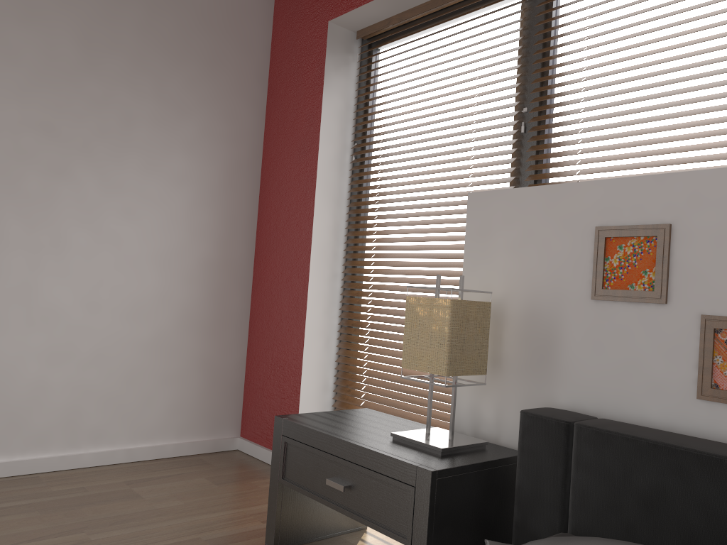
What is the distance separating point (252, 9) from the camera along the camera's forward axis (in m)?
3.25

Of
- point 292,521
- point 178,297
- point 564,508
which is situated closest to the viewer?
point 564,508

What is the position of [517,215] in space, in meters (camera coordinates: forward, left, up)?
(1.93, -0.47, 0.18)

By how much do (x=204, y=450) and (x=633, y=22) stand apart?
102 inches

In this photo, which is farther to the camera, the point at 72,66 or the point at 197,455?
the point at 197,455

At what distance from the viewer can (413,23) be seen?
110 inches

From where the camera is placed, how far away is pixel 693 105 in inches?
74.4

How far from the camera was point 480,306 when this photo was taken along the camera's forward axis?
5.88ft

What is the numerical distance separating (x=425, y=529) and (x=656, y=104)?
4.65 ft

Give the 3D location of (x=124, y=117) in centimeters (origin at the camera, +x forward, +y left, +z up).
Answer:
(283, 107, 70)

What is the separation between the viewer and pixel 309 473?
1904mm

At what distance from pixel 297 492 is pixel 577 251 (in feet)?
3.82

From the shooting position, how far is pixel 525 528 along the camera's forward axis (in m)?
1.61

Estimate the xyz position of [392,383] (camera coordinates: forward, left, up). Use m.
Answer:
(2.70, -0.13, -0.48)

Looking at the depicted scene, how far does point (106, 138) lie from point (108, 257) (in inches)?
20.9

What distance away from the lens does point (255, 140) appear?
3.28m

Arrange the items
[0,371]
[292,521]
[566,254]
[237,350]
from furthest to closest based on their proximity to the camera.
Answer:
[237,350]
[0,371]
[292,521]
[566,254]

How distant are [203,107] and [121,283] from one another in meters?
0.94

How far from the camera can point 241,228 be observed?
3.23 m

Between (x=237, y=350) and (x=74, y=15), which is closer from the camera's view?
(x=74, y=15)

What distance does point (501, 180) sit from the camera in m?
2.33

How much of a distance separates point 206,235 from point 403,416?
1.31 metres

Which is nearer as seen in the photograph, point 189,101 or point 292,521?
point 292,521
